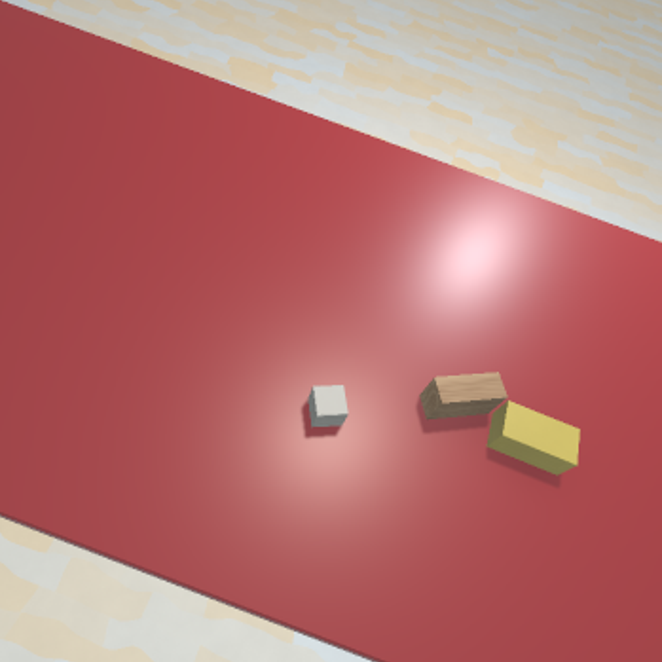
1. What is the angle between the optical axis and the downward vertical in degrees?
33°
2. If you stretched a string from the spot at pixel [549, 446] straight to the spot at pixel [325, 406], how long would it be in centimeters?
22.4 cm
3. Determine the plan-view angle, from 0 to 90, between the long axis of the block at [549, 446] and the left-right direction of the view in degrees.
19°
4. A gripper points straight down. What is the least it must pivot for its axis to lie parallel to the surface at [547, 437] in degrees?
90°
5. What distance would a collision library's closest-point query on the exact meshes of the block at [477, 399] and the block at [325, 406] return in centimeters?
9.0 cm
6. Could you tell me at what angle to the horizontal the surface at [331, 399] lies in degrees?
0°
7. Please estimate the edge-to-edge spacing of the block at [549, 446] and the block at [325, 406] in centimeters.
15.3 cm
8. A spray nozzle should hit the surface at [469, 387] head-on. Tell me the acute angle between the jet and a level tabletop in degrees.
90°
